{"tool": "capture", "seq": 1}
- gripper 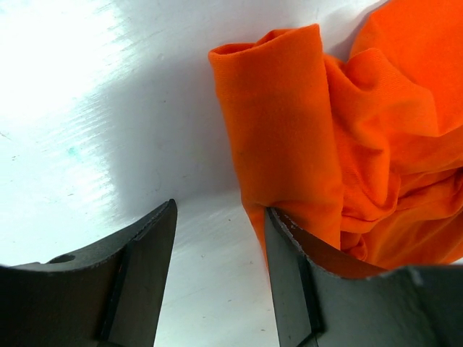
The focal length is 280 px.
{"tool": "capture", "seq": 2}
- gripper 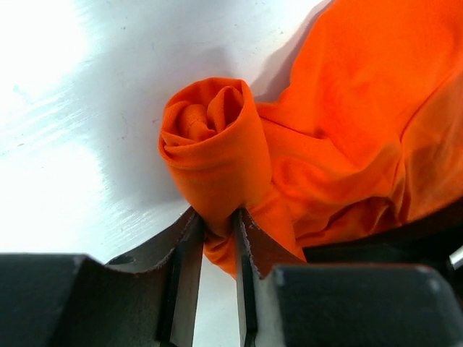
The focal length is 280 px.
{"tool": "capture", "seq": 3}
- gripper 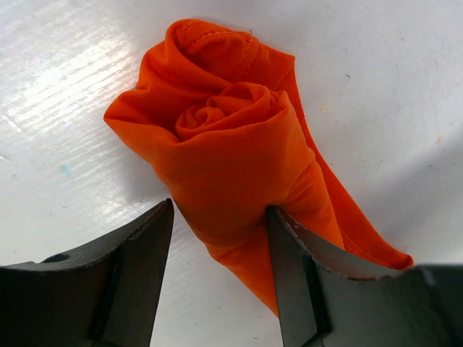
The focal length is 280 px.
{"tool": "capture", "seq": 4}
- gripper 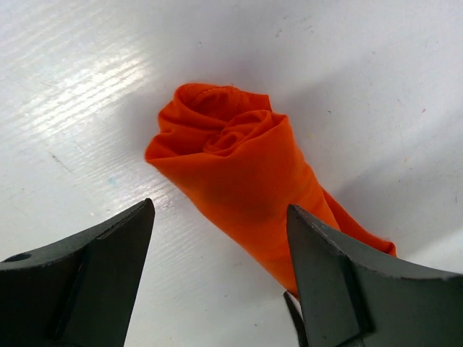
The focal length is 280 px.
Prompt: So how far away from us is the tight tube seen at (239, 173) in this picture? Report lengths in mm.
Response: about 157 mm

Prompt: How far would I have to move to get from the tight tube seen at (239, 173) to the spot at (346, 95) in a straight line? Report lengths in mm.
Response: about 107 mm

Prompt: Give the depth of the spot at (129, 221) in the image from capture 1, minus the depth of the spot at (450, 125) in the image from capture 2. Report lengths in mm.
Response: -28 mm

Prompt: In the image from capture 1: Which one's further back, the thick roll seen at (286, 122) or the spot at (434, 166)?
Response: the spot at (434, 166)

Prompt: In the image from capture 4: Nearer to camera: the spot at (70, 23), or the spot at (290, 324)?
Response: the spot at (70, 23)

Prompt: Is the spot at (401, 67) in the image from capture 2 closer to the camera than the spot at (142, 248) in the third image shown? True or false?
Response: false

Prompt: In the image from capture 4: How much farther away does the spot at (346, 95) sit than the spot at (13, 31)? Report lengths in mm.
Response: about 52 mm

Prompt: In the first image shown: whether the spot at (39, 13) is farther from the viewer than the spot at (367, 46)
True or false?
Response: false

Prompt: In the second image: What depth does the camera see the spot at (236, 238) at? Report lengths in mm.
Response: about 129 mm

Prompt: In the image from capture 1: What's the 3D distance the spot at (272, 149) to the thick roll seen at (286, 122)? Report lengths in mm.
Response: about 14 mm

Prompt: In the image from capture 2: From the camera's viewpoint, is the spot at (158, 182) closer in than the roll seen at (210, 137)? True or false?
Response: false

